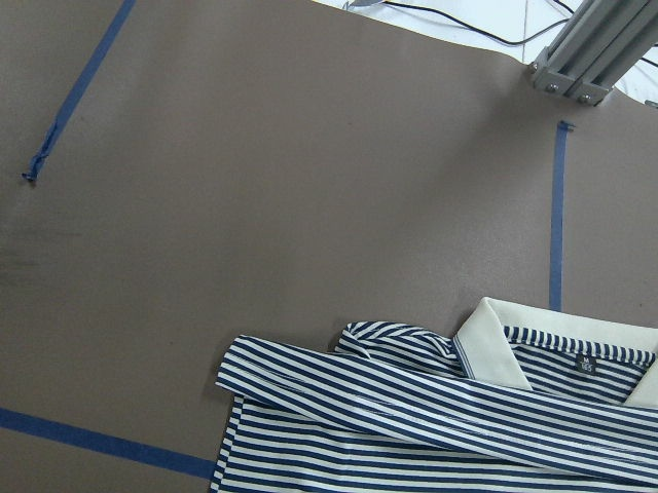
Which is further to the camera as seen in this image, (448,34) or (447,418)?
(448,34)

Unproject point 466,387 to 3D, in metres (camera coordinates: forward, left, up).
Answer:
(0.322, -0.092, -0.093)

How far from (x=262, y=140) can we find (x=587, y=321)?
0.943ft

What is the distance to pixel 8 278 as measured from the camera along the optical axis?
1.018 feet

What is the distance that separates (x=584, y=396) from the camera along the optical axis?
340 mm

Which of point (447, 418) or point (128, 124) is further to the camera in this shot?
point (128, 124)

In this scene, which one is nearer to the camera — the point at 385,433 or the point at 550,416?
the point at 385,433

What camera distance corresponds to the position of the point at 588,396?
340mm

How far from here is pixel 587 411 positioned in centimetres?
33.1

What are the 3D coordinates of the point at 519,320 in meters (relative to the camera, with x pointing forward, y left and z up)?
(0.350, -0.139, -0.052)

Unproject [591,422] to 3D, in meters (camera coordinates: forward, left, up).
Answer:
(0.328, -0.180, -0.119)

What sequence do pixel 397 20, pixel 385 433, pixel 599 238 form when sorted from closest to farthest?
1. pixel 385 433
2. pixel 599 238
3. pixel 397 20

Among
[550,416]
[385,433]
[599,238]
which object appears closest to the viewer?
[385,433]

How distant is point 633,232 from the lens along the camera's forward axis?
0.41 metres

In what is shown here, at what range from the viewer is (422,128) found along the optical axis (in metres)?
0.41

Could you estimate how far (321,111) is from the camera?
40.2cm

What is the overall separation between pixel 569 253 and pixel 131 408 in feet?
1.12

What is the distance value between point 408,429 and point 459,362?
6.0 centimetres

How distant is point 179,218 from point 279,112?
0.12 meters

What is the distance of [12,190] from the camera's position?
33.4cm

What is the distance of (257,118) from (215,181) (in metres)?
0.07

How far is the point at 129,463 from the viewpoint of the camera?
0.923 ft

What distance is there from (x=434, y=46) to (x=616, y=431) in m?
0.35
